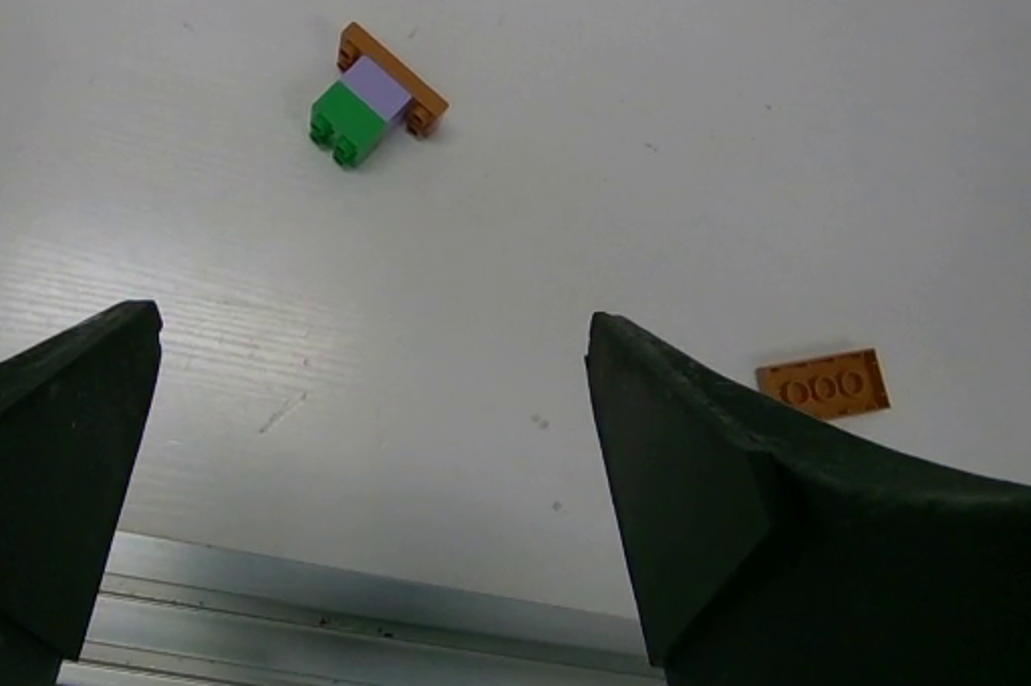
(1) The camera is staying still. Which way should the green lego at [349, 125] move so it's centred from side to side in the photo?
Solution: right
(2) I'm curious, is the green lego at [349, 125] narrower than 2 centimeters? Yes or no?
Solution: no
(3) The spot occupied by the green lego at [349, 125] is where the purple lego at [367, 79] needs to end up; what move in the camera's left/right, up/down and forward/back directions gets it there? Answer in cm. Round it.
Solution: left: 1 centimeter, down: 2 centimeters, back: 1 centimeter
